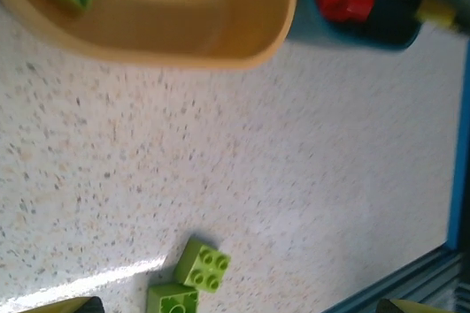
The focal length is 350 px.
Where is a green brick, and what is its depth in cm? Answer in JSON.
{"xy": [173, 302], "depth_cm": 24.6}
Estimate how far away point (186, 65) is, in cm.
17.5
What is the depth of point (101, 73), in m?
0.212
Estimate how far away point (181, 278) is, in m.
0.255
